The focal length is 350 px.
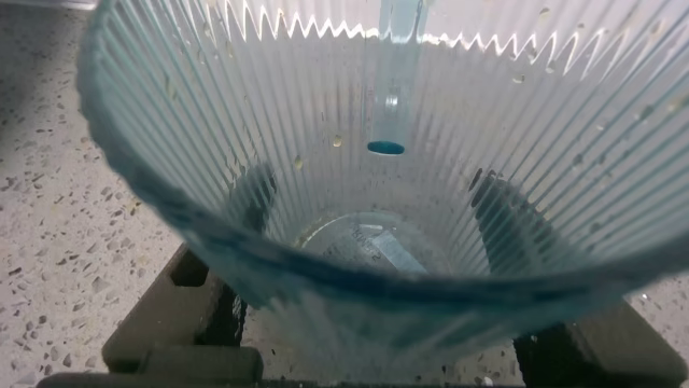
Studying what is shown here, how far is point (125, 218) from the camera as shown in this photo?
0.475 ft

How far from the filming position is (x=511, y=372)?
124 mm

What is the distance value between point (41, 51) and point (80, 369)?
18.4 centimetres

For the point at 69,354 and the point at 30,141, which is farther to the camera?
the point at 30,141

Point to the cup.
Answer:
(322,97)

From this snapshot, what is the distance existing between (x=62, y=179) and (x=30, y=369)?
0.256ft

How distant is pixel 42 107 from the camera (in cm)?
17.4

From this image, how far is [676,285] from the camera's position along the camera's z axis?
0.148 m

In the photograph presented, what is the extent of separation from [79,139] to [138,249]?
0.071 meters

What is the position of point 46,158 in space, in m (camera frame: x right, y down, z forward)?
(-0.135, -0.018, 0.158)

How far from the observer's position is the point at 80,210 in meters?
0.145

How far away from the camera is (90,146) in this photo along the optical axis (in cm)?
16.4

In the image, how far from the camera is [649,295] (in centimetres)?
14.4

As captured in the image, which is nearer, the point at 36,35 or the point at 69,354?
the point at 69,354

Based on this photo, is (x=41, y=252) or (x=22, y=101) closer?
(x=41, y=252)

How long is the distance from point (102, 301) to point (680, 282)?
9.21 inches

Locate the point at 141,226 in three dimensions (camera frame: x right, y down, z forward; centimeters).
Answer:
(-8.3, 1.2, 14.3)

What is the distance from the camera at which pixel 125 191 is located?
5.97 inches
